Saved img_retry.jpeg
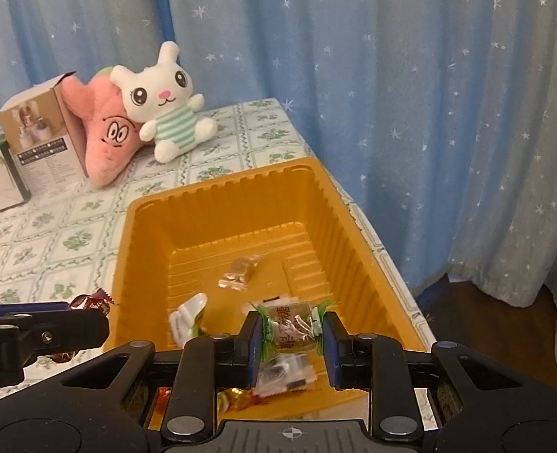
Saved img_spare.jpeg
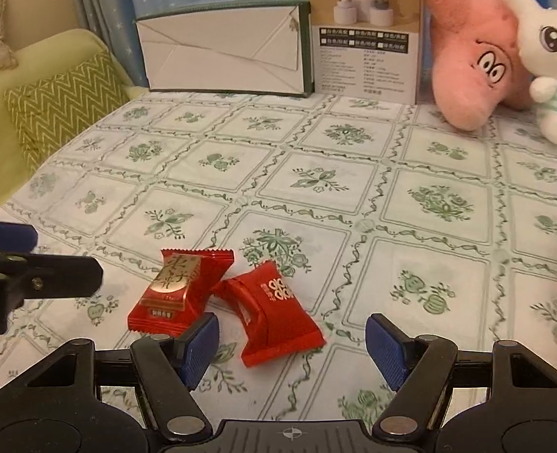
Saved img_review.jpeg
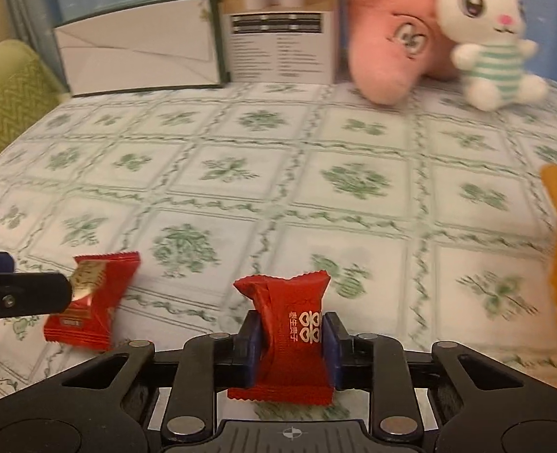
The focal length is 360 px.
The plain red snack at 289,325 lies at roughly 13.1cm from the camera.
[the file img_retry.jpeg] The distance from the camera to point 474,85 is 72.5cm.
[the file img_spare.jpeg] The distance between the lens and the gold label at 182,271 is 20.3cm.
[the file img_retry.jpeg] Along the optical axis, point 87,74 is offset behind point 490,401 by 70.0cm.
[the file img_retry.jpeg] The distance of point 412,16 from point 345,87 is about 22.5cm.
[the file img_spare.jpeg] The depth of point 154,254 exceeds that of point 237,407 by 9.1cm.
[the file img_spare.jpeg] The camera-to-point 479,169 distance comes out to 29.0cm.
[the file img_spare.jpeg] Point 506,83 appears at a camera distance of 33.9cm.
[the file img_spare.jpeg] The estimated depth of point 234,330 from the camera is 20.3cm.
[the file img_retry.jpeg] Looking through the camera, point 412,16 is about 62.0cm away.
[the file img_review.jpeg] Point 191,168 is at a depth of 29.7cm.
